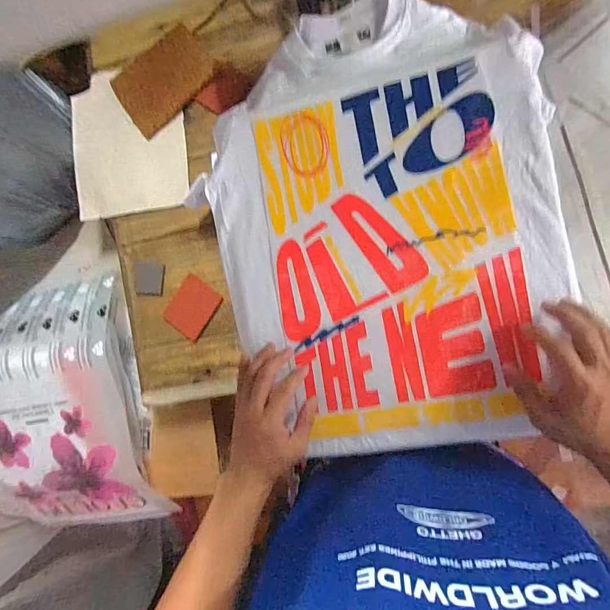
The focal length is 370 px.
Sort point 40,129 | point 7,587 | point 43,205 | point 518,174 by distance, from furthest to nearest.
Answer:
point 7,587 → point 43,205 → point 40,129 → point 518,174

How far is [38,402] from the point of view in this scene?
2.233 feet

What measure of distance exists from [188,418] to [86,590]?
78.7cm

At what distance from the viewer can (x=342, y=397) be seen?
1.529 feet

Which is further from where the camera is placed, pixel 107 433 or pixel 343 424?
pixel 107 433

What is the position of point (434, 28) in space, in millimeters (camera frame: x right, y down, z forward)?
(168, -358, 495)

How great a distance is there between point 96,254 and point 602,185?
884 mm

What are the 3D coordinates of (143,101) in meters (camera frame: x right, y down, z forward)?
(-0.285, -0.357, 0.651)

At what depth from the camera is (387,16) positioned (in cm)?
51.1

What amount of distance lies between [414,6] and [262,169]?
0.977 feet

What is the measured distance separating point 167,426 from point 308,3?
0.78m

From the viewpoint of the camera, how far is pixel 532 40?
45.8 cm

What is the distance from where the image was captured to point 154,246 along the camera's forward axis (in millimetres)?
658

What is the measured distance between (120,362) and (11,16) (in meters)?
0.63

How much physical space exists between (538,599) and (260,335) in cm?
35.1

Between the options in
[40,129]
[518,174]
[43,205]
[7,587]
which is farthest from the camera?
[7,587]

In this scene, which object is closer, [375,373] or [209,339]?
[375,373]

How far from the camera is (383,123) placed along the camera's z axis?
467mm

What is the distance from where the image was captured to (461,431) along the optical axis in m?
0.44

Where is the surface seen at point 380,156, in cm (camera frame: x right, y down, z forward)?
(9.3, -18.3, 46.8)

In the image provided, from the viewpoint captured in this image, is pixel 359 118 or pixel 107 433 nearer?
pixel 359 118

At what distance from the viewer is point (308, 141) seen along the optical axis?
481 mm

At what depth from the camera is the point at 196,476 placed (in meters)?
0.75
